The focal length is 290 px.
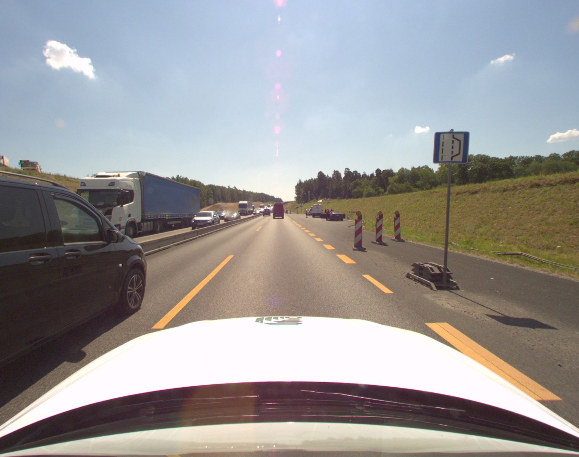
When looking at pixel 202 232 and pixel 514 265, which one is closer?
pixel 514 265

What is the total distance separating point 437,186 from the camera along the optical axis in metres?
27.6

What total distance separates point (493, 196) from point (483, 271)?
43.7 feet

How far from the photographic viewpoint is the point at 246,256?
9.71 m

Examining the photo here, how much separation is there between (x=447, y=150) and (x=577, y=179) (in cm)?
1286

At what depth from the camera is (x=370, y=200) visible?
153 ft

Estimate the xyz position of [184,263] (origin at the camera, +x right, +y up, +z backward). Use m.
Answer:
(-3.10, -1.02, -8.31)

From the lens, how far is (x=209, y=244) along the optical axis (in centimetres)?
1296

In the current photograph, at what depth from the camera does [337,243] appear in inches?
518

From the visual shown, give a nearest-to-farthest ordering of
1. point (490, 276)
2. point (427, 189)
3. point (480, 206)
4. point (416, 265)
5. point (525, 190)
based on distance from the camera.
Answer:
point (416, 265)
point (490, 276)
point (525, 190)
point (480, 206)
point (427, 189)

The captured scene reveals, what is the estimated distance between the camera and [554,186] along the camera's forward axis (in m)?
14.4

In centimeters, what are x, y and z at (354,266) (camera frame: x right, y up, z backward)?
(171, -99, -781)

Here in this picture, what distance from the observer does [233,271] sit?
23.8ft

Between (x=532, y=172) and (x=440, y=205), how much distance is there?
5995mm

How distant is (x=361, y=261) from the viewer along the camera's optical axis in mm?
8586

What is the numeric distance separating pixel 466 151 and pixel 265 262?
5.56 m

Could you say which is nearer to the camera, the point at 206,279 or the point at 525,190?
the point at 206,279

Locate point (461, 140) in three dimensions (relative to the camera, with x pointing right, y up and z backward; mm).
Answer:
(3231, 1646, -5465)

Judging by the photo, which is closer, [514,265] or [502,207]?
[514,265]

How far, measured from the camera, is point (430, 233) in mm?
18028

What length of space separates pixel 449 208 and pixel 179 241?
1787 cm

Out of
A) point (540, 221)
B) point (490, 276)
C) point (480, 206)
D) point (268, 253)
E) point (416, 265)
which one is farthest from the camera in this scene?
point (480, 206)

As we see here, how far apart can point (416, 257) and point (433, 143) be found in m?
4.76
